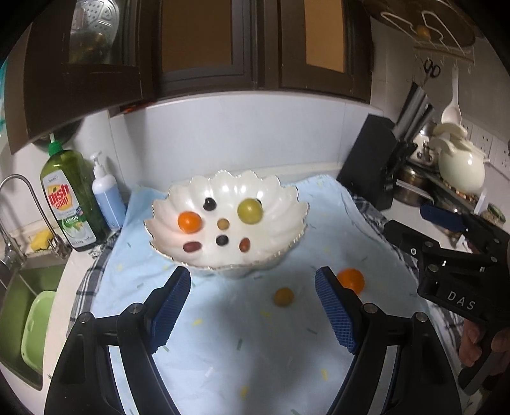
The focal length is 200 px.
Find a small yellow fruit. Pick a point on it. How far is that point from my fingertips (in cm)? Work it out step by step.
Where the fingertips would meet: at (252, 268), depth ~ 13.1 cm
Small yellow fruit: at (284, 297), depth ~ 24.2 cm
Ahead = object depth - fingertip depth = 24.2 - 13.1 = 11.1 cm
Right of the fingertips ~ 4.2 cm
Down from the fingertips ~ 7.1 cm
Total distance = sqrt(ahead**2 + right**2 + down**2) = sqrt(11.1**2 + 4.2**2 + 7.1**2) = 13.8 cm
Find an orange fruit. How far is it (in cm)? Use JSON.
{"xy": [351, 280], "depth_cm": 24.1}
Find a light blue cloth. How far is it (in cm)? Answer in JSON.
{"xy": [223, 351], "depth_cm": 19.5}
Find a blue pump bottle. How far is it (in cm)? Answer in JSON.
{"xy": [107, 198], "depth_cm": 32.3}
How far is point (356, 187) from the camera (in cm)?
46.1
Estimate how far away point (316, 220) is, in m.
0.396
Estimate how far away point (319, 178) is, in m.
0.484
